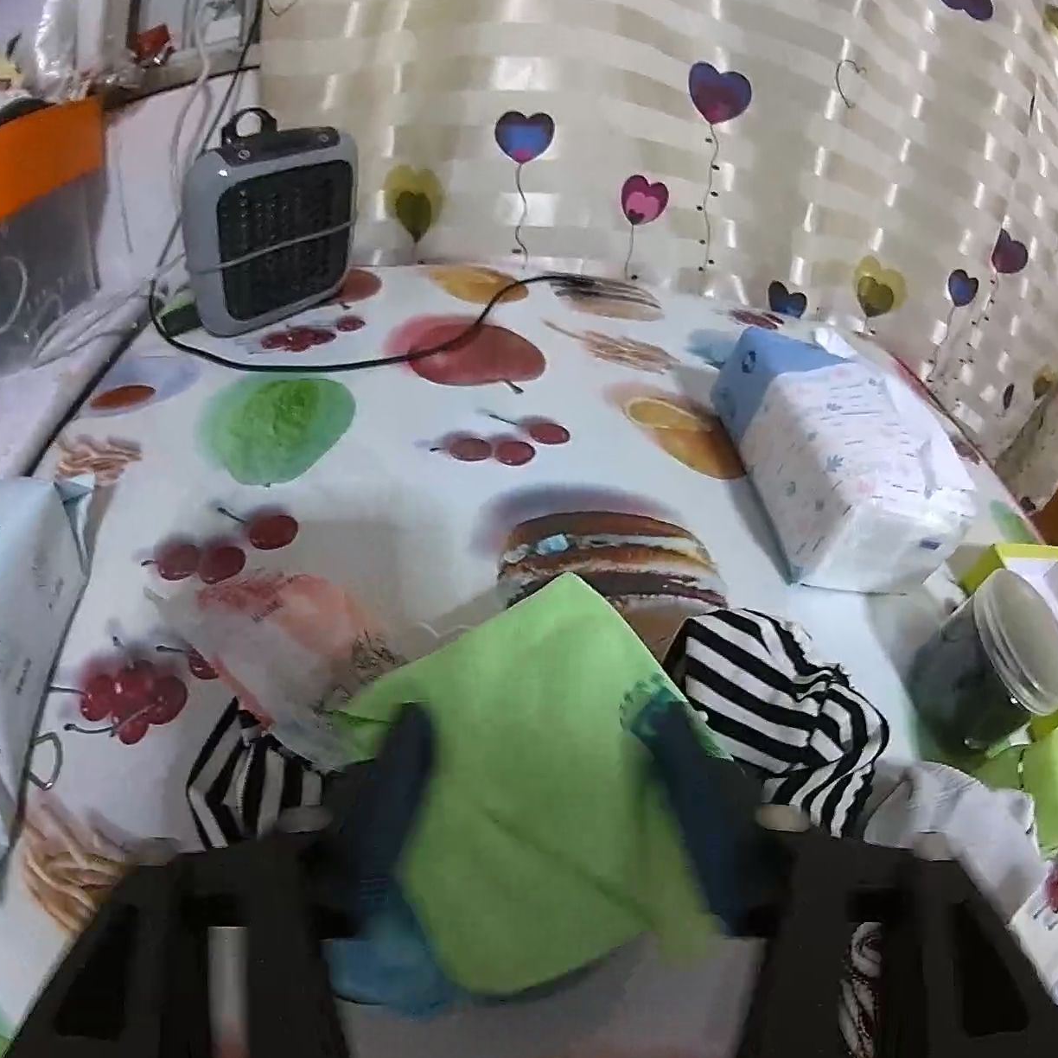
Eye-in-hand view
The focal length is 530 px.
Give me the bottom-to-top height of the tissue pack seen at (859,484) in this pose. 7.6cm
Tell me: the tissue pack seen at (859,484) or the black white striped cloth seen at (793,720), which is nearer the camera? the black white striped cloth
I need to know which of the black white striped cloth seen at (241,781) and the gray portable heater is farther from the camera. the gray portable heater
